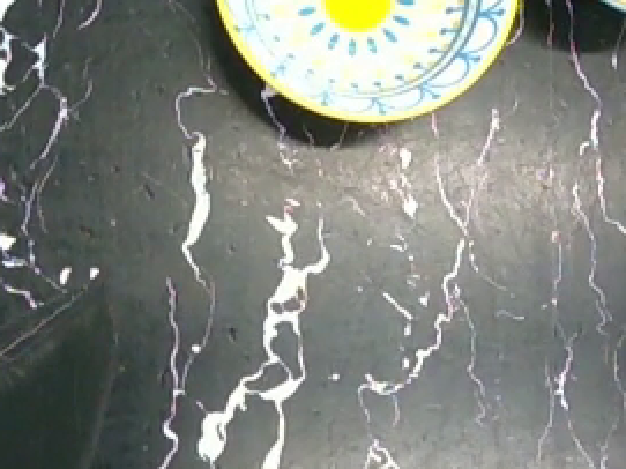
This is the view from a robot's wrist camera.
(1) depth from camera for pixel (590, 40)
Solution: Roughly 41.6 cm.
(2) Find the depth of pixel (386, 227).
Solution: Roughly 40.4 cm.
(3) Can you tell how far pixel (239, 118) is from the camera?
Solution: Roughly 39.8 cm.
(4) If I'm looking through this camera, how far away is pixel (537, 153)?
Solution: Roughly 41.2 cm.
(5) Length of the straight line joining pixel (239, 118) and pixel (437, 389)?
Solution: Roughly 14.9 cm.
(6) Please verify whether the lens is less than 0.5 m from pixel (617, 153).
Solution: Yes.
